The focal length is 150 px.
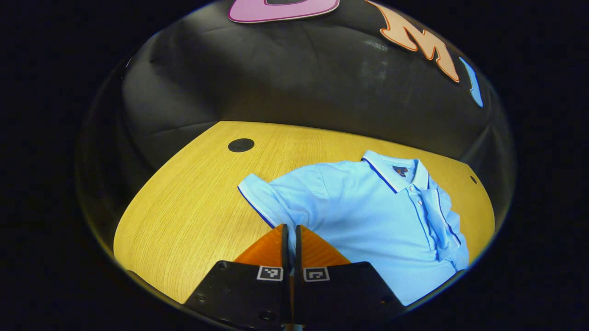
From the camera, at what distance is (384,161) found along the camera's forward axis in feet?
0.851

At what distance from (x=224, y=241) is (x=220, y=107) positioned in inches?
14.44

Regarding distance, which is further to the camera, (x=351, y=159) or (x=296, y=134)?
(x=296, y=134)

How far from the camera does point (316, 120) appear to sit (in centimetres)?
35.0

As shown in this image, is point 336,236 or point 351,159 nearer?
point 336,236

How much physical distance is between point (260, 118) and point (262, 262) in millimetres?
367

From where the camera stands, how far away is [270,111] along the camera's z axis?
0.340 meters

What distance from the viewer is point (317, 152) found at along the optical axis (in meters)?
0.297

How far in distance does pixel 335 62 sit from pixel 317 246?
35.8 cm

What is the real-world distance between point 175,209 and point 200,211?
4.6cm

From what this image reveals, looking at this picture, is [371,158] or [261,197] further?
[371,158]

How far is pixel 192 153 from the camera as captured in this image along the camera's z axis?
25.6 cm

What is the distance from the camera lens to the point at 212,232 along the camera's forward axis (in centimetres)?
13.9

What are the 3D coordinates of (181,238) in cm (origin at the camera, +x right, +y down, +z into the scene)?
(-13.7, 9.7, 12.0)

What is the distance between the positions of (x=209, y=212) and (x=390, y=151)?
0.415 metres

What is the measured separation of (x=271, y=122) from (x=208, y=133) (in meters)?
0.169

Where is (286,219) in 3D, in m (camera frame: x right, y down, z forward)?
(-0.008, 0.062, 0.152)

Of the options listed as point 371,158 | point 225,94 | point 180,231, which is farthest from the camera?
point 225,94

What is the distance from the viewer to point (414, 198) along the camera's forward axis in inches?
7.60

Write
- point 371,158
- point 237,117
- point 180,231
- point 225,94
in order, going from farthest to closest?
1. point 237,117
2. point 225,94
3. point 371,158
4. point 180,231

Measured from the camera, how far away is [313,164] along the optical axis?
235mm

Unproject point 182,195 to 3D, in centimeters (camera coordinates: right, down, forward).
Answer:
(-16.9, 4.5, 17.4)

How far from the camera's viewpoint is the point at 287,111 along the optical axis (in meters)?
0.340
